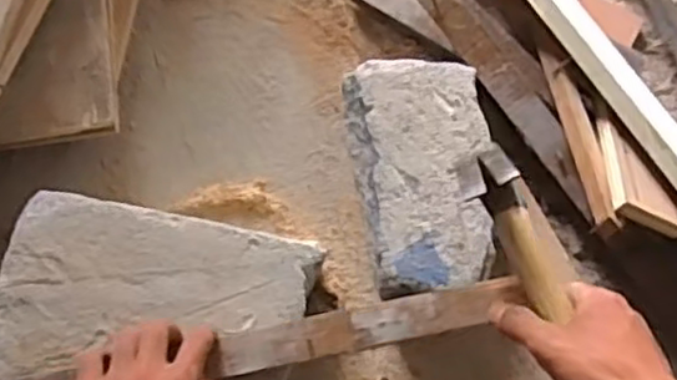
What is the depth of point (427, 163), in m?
0.703
